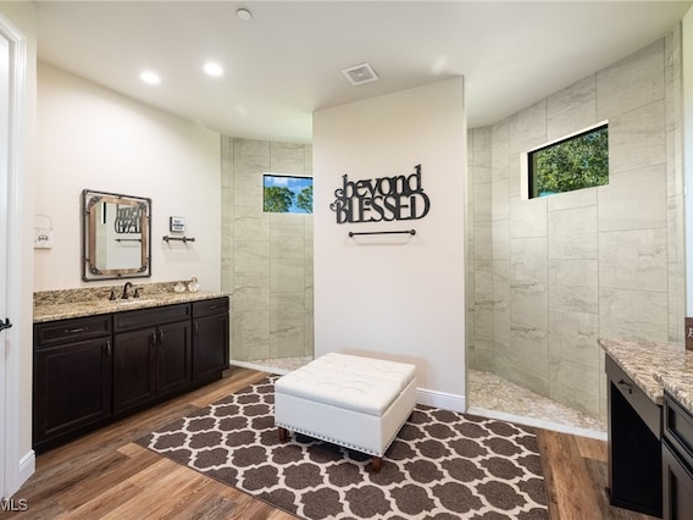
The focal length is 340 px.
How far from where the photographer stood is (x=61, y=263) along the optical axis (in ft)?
8.80

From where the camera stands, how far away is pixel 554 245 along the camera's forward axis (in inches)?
128

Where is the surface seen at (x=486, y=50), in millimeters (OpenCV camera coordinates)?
(1021, -1539, 2514)

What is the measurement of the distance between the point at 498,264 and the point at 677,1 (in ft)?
7.92

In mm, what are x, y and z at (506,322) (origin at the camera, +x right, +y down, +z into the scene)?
(1765, 696, 3790)

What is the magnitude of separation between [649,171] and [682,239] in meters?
0.59

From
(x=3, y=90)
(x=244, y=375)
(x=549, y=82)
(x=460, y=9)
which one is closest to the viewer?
(x=3, y=90)

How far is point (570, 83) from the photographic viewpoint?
3.03m

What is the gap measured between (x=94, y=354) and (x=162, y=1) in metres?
2.40

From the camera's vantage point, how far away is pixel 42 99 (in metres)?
2.53

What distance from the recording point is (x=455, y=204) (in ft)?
9.55

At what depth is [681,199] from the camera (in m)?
2.28

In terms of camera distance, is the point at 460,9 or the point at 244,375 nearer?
the point at 460,9

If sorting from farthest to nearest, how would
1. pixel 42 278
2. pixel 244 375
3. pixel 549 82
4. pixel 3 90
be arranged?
pixel 244 375 → pixel 549 82 → pixel 42 278 → pixel 3 90

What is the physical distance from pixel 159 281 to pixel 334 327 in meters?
1.91

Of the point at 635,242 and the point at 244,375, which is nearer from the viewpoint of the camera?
the point at 635,242

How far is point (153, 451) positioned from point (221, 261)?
7.81 ft

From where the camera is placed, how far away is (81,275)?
9.24 ft

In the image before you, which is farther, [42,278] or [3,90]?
[42,278]

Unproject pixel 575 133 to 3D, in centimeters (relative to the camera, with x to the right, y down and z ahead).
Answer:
(202, -112, 306)

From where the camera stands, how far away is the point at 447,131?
2.94 meters

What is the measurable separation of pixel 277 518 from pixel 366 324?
71.6 inches

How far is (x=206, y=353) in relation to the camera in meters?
3.32
